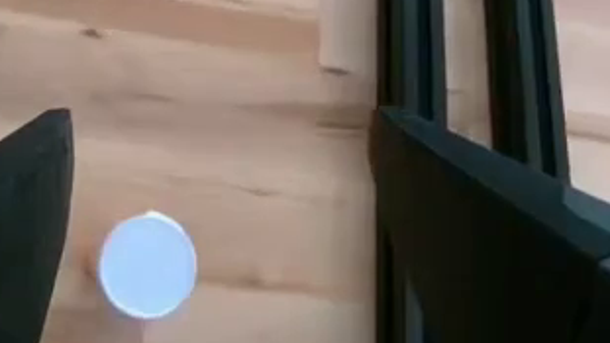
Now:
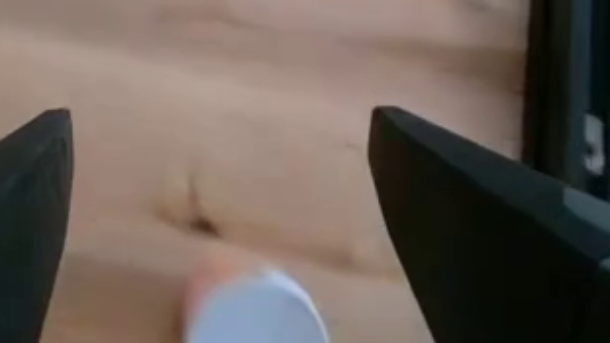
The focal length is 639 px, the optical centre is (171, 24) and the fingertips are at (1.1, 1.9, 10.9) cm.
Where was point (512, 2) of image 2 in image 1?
[364, 69]
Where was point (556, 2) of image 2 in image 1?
[394, 65]
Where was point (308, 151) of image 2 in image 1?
[220, 200]
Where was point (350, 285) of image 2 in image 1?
[260, 300]
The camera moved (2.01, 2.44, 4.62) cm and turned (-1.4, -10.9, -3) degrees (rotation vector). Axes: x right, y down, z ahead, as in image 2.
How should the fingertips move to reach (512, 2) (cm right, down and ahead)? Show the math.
Match in image 1: (364, 69)
Lens distortion: small
Without the rotation = (364, 69) rotated by (1.4, 10.9, 3) degrees = (504, 70)
Shift in y = 70 - 2 = 68 px
Pixels from centre = 70 - 24 = 46 px
Depth = (focal length * move down - pixels from centre * move ahead) / shift = (639 * 2.44 - 46 * 4.62) / 68 = (1559.16 - 212.52) / 68 = 1346.64 / 68 = 19.8 cm
Right of the camera = (x - centre x) * depth / focal length = (512 - 171) * 19.8 / 639 = 10.6 cm
Down from the camera = (y - centre y) * depth / focal length = (2 - 24) * 19.8 / 639 = -0.7 cm
Offset = (right, down, depth) - fingertips = (10.6, -0.7, 19.8) - (1.1, 1.9, 10.9) = (9.5, -2.6, 8.9) cm
Between the fingers? no
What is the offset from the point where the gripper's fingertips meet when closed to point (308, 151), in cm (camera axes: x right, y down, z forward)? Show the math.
Match in image 1: (220, 200)
Lens distortion: small
Without the rotation = (220, 200) rotated by (1.4, 10.9, 3) degrees = (336, 194)
Shift in y = 194 - 151 = 43 px
Pixels from centre = 194 - 24 = 170 px
Depth = (focal length * move down - pixels from centre * move ahead) / shift = (639 * 2.44 - 170 * 4.62) / 43 = (1559.16 - 785.4) / 43 = 773.76 / 43 = 18.0 cm
Right of the camera = (x - centre x) * depth / focal length = (308 - 171) * 18.0 / 639 = 3.9 cm
Down from the camera = (y - centre y) * depth / focal length = (151 - 24) * 18.0 / 639 = 3.6 cm
Offset = (right, down, depth) - fingertips = (3.9, 3.6, 18.0) - (1.1, 1.9, 10.9) = (2.8, 1.7, 7.1) cm
Between the fingers? no
